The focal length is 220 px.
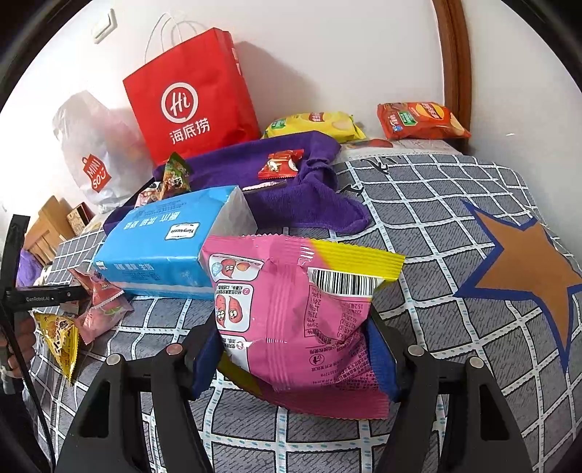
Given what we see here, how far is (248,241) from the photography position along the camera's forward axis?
0.115 meters

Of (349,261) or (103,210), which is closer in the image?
(349,261)

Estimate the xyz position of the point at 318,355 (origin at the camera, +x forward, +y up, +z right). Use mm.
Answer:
(80, -42, 9)

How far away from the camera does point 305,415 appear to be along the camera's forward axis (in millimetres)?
93

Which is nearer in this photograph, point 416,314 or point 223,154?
point 416,314

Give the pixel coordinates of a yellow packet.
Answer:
(58, 338)

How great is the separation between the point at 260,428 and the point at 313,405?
0.036 meters

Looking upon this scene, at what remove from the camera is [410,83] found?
356 mm

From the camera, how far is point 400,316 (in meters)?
0.124

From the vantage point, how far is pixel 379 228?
0.599 ft

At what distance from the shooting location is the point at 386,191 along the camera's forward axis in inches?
8.76

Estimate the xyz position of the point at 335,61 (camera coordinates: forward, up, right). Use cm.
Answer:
(34.4, 39.1, 8.4)

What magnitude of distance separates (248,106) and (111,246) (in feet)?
1.206

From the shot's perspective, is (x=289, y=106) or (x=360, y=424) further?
(x=289, y=106)

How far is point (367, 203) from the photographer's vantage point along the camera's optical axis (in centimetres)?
20.9

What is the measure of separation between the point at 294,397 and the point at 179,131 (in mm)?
460

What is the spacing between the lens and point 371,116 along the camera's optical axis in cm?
42.6

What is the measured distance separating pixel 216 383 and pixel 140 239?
0.125m
